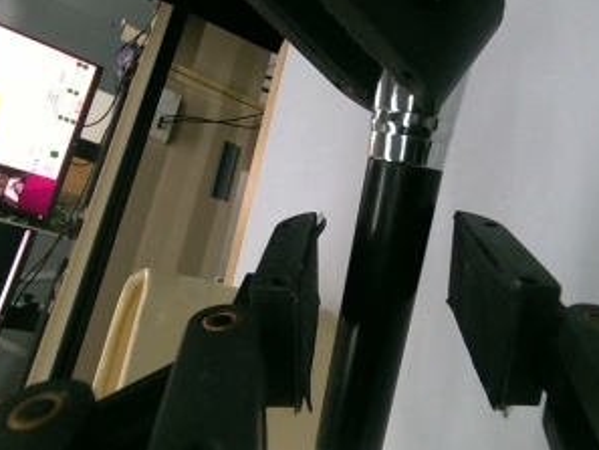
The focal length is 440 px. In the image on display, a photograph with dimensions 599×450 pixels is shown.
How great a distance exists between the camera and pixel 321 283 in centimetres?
28.7

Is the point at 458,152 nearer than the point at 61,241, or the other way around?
the point at 458,152

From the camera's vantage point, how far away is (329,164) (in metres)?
0.325

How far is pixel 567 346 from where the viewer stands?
62 mm

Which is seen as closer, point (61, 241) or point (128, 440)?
point (128, 440)

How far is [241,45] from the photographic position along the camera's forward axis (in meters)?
1.661

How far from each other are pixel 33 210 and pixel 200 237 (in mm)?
601

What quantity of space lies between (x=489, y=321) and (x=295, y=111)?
0.368m

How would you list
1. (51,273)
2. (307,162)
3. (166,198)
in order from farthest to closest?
1. (51,273)
2. (166,198)
3. (307,162)

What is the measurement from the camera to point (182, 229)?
1.476 m

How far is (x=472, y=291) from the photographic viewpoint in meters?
0.087

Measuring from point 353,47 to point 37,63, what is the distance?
181.5 cm

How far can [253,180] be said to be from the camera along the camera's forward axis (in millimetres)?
545

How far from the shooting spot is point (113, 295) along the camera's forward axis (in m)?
1.343

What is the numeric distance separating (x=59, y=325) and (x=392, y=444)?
3.784ft

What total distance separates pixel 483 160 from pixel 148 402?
0.564ft

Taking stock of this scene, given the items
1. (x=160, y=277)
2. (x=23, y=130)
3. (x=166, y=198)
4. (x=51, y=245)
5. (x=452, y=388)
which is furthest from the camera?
(x=51, y=245)

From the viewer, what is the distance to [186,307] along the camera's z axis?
19.7 centimetres

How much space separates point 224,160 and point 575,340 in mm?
1568

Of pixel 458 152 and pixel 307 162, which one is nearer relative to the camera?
pixel 458 152

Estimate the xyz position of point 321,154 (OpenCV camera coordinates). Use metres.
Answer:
(0.018, -0.056, 0.344)

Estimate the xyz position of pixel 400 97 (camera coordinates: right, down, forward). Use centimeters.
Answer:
(2.1, -2.6, 8.7)

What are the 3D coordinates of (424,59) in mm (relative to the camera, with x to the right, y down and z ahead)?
(22, -29, 73)
